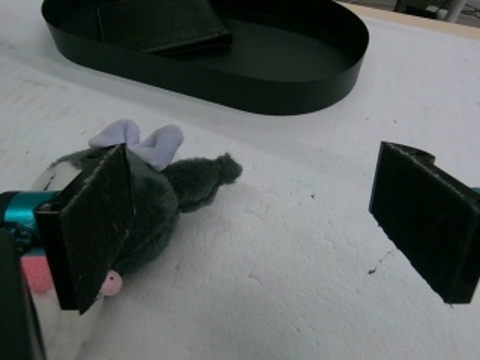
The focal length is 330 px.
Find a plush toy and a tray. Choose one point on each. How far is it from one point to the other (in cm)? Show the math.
Plush toy: at (174, 188), depth ≈ 15.5 cm
Tray: at (285, 72), depth ≈ 28.1 cm
Gap across the image ≈ 12.2 cm
Depth gap = 28.1 − 15.5 = 12.6 cm
Straight-line distance = √(gap across the image² + depth gap²) = √(12.2² + 12.6²) = 17.5 cm
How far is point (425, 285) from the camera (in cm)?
16.3
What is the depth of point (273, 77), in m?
0.277
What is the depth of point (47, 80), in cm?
27.1
